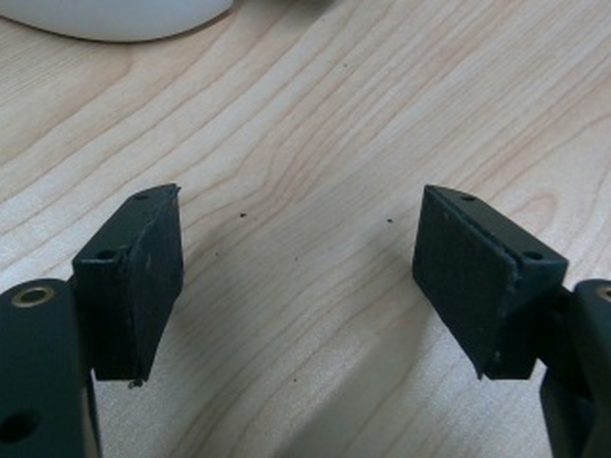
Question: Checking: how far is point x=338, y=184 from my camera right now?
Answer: 0.12 meters.

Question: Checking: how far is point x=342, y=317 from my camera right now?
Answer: 0.10 meters.

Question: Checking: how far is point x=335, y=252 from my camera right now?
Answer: 0.11 meters.

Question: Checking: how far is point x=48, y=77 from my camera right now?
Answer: 0.13 meters.

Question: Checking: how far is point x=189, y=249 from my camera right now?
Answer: 0.10 meters.

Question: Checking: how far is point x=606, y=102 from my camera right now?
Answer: 0.14 meters.

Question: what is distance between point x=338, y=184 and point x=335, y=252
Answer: 0.02 meters.

